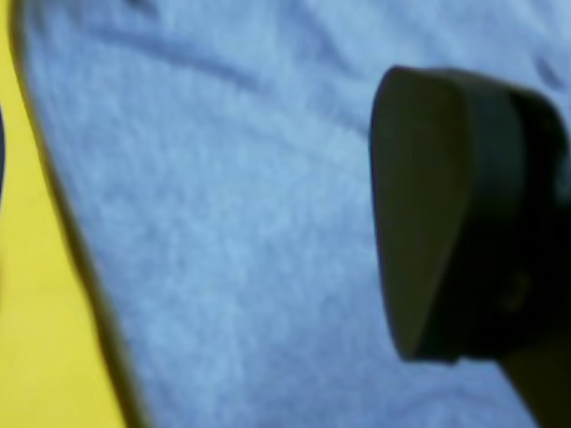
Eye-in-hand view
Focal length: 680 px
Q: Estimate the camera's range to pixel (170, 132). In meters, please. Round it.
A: About 0.22 m.
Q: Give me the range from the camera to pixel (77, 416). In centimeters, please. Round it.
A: About 19 cm.
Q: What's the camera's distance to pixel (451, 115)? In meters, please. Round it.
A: About 0.08 m.
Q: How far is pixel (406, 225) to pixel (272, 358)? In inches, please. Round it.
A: About 6 in.
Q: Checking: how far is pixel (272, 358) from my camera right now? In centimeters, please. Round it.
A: About 25 cm.
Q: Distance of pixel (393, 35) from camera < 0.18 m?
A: Nope.
